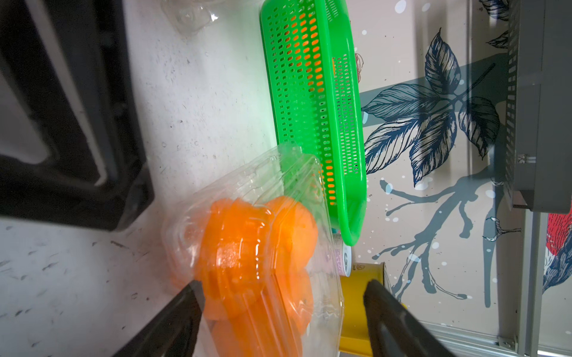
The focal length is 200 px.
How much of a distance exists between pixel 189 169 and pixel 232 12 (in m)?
0.184

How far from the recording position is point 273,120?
302 millimetres

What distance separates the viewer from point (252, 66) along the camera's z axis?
0.850 ft

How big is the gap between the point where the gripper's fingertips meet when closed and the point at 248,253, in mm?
36

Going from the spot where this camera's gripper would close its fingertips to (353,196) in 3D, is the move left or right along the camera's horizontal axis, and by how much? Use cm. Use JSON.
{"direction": "right", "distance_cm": 15.1}

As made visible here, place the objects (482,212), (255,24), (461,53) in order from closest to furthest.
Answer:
(255,24)
(461,53)
(482,212)

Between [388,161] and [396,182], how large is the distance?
5.9 cm

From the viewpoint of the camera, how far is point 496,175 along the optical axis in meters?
0.457

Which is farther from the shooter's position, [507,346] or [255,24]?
[507,346]

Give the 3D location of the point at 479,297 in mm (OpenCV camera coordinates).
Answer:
(513, 297, 524)

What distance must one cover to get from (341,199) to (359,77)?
1.251ft

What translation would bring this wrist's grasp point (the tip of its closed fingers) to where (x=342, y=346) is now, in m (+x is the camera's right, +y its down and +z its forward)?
(0.103, 0.232, 0.260)

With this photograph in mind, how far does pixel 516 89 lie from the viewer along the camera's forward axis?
307mm

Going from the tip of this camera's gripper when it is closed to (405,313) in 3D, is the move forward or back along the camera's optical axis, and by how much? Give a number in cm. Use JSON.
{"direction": "back", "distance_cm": 2.3}

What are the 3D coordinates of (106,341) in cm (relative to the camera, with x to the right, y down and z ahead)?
(-9.8, 8.6, 11.1)

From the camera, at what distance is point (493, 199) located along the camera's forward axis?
18.49 inches

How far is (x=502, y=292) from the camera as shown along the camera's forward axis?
500 millimetres

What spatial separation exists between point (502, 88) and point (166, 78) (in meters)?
0.618

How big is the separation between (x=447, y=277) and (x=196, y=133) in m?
0.708

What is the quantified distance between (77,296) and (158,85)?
0.127m

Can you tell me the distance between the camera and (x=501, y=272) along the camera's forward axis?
0.493 m

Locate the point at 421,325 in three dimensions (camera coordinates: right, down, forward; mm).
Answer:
(46, 47, 68)

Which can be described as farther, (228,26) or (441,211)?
(441,211)

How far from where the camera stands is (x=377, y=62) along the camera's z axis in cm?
49.9

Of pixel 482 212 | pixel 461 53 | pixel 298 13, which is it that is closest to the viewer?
pixel 298 13

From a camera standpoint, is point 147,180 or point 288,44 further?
point 288,44

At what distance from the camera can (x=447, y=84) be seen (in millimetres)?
456
